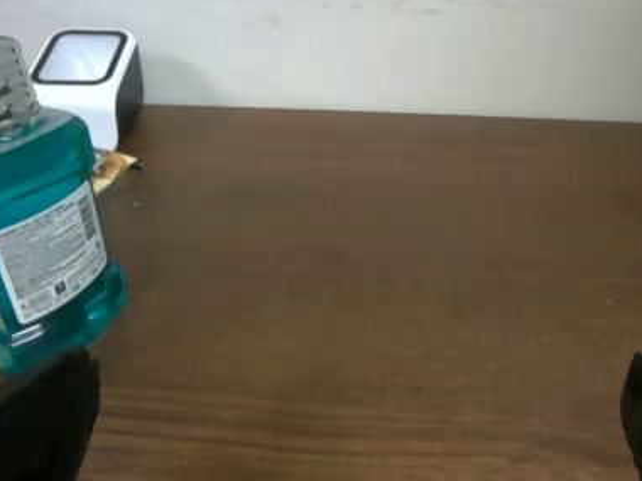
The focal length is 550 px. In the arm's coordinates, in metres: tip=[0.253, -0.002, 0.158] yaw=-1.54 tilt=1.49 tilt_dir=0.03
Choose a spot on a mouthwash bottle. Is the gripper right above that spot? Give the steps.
Mouthwash bottle: at (9, 188)
Going straight down, the gripper lands: below the image
Error right in the image ≈ -0.159 m
Error up in the image ≈ 0.147 m
Image right, in the arm's axes = (cos(yaw), sin(yaw)) = (cos(-1.54), sin(-1.54)) = (0.031, -1.000)
Image up, in the arm's axes = (-sin(yaw), cos(yaw)) = (1.000, 0.031)
Move = error right × image right + error up × image up = -0.159 × (0.031, -1.000) + 0.147 × (1.000, 0.031) = (0.142, 0.164) m
Goal = tip + move = (0.253, -0.002) + (0.142, 0.164) = (0.395, 0.162) m
Distance to move = √(0.142² + 0.164²) = 0.217 m
Lined up (within 0.02 m)? 0.217 ≥ 0.02, so no
